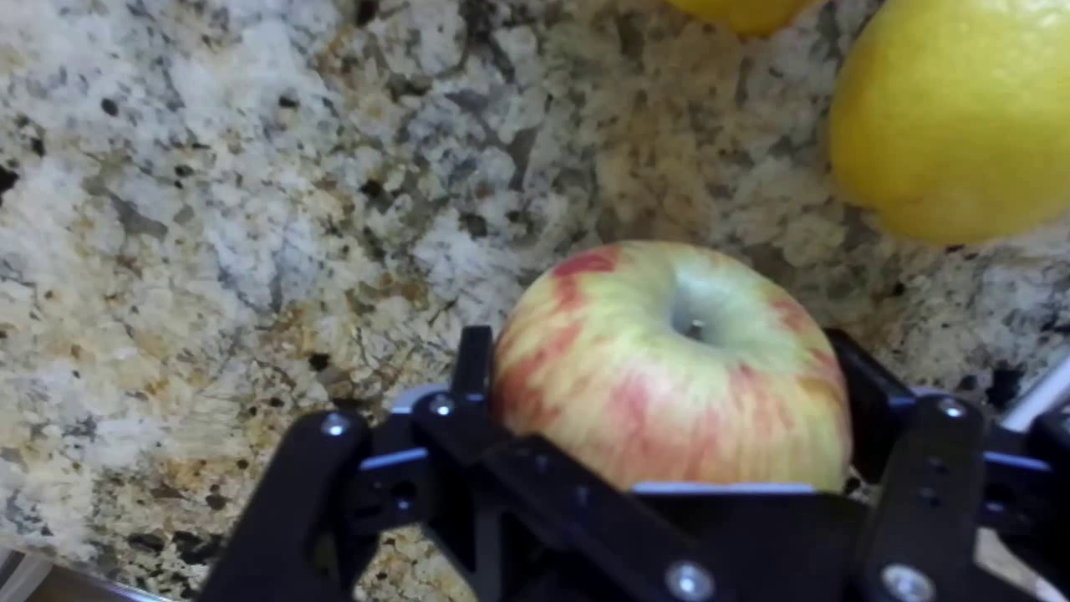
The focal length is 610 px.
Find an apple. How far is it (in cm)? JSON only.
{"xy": [666, 369], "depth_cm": 12.1}
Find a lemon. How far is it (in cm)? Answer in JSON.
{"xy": [949, 115], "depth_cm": 11.9}
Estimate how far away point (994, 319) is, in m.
0.192
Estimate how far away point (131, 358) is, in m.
0.199
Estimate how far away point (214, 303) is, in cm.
19.1
